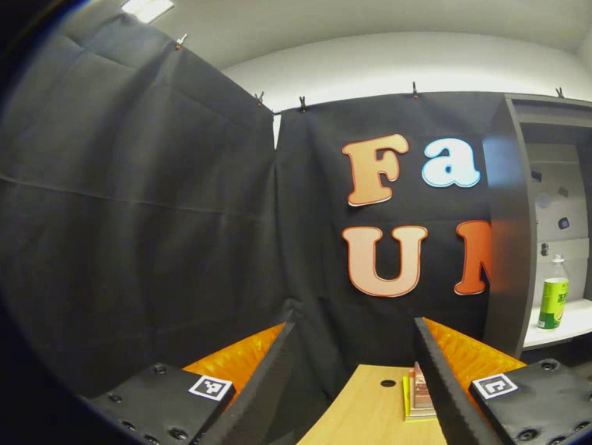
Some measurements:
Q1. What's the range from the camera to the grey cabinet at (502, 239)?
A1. 20.2 inches

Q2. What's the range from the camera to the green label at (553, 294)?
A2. 12.0 inches

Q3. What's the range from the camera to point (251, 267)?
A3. 36.9 inches

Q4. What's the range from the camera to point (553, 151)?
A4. 18.4 inches

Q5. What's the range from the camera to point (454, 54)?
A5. 49.3 inches

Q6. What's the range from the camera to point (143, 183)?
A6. 21.9 inches

